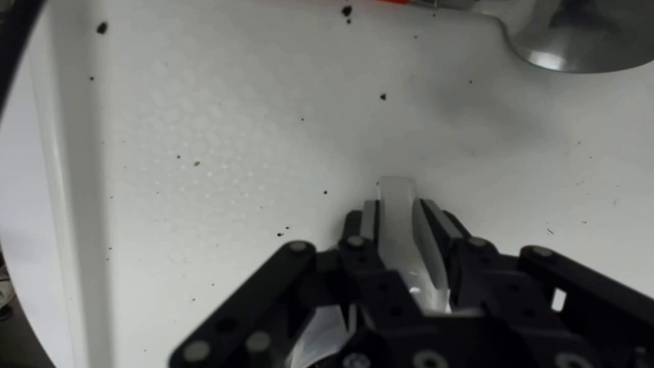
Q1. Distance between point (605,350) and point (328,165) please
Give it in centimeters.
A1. 15.7 cm

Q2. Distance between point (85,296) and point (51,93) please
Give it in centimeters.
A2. 15.8 cm

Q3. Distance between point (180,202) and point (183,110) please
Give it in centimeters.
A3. 6.6 cm

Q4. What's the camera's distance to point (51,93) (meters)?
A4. 0.199 m

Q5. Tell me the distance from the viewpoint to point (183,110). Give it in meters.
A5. 0.218 m

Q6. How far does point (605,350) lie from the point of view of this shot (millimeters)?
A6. 102 mm

